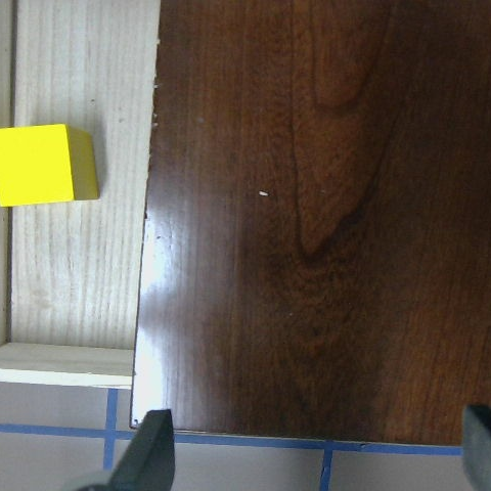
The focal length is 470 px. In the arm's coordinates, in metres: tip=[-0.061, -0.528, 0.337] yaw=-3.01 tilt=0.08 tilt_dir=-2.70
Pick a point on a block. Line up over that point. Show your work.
Block: pixel (43, 163)
Where the gripper would land: (285, 323)
Offset right in the image ≈ -0.150 m
Offset up in the image ≈ 0.102 m
Image right, in the arm's axes = (cos(yaw), sin(yaw)) = (cos(-3.01), sin(-3.01)) = (-0.991, -0.131)
Image up, in the arm's axes = (-sin(yaw), cos(yaw)) = (0.131, -0.991)
Move = offset right · image right + offset up · image up = -0.150 · (-0.991, -0.131) + 0.102 · (0.131, -0.991) = (0.162, -0.081) m
New position = tip + move = (-0.061, -0.528) + (0.162, -0.081) = (0.101, -0.609) m
Distance to move = √(0.162² + (-0.081)²) = 0.181 m
Lined up before the move (within 0.02 m)? 0.181 ≥ 0.02, so no
